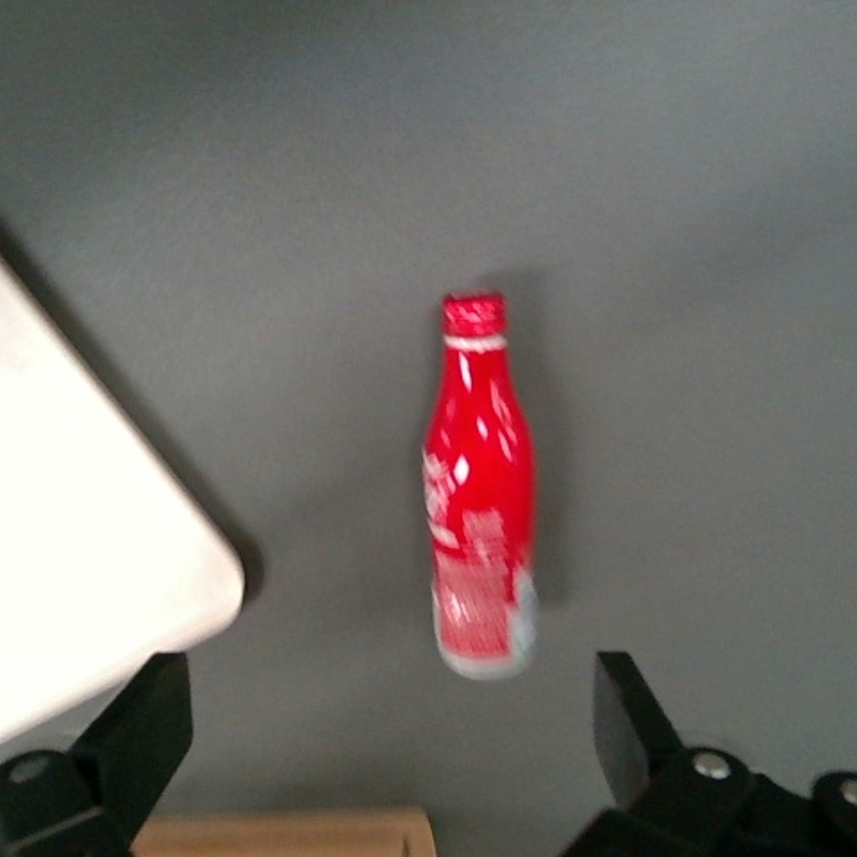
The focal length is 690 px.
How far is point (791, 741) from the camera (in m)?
0.391
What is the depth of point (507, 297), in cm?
31.5
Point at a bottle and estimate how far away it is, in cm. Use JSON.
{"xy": [477, 513], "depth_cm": 30.0}
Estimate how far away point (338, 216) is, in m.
0.307
